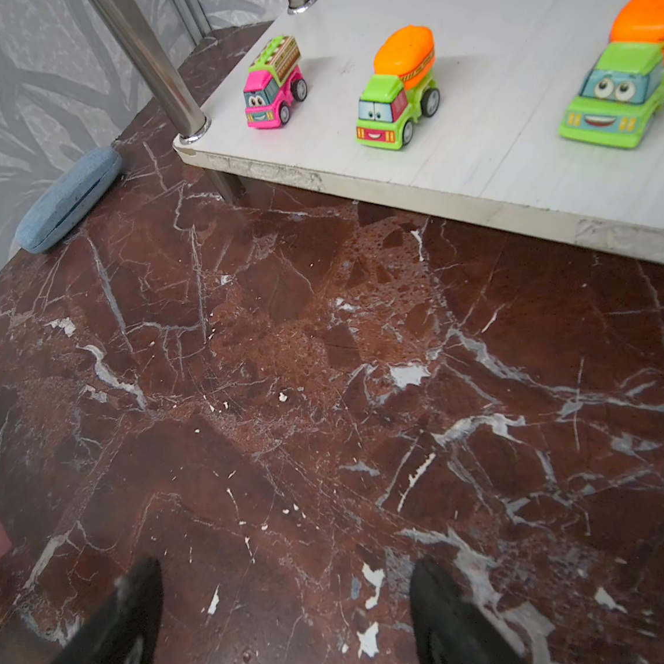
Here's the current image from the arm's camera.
In pixel coordinates, is x of the pink-topped truck at column 273, row 85 minus x of the orange-topped lime truck at column 642, row 76 negative or positive?
=> Negative.
Which way, rightward or leftward in the camera's view, must the pink-topped truck at column 273, row 85 be slid to knock into the orange-topped lime truck at column 642, row 76?
=> Rightward.
